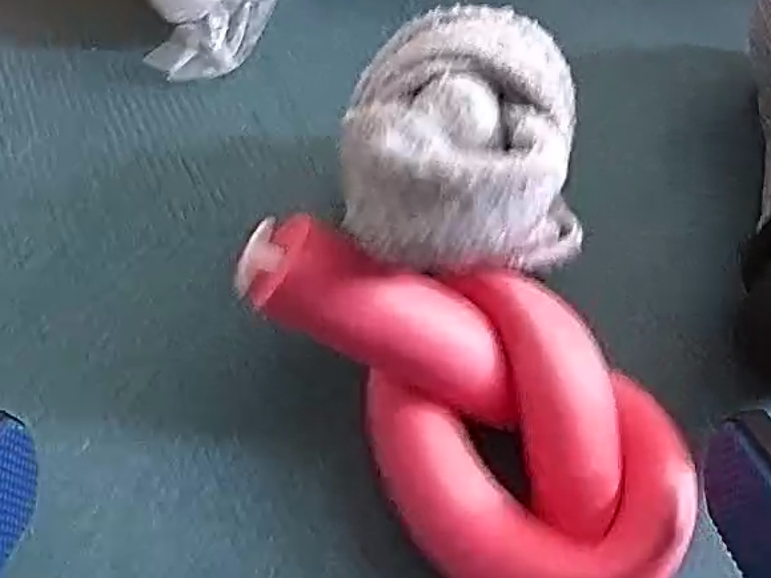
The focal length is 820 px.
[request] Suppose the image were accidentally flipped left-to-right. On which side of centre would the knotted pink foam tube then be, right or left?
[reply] left
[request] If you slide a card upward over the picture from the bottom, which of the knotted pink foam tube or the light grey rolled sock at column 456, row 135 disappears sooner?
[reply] the knotted pink foam tube
